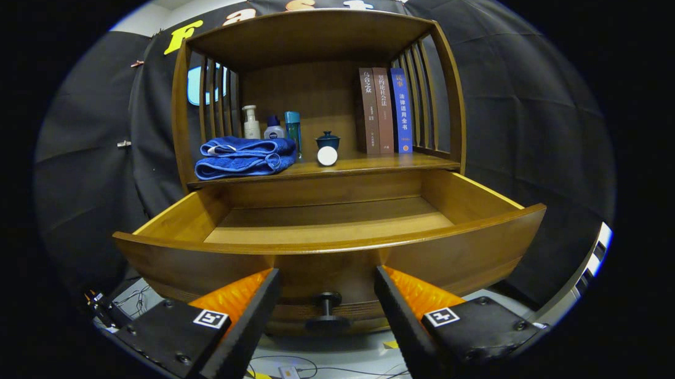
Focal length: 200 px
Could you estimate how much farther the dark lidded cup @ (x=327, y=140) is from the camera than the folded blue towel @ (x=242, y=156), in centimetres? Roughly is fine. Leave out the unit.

20

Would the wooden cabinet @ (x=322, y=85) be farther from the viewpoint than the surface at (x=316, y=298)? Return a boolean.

true

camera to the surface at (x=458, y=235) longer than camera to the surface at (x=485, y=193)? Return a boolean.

false

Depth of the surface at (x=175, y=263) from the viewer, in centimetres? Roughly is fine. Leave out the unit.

13

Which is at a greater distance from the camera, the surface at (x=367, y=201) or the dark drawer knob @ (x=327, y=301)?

surface at (x=367, y=201)

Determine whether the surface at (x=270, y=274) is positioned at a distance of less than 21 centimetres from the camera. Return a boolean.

true

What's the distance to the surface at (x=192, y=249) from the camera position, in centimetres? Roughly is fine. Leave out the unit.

12

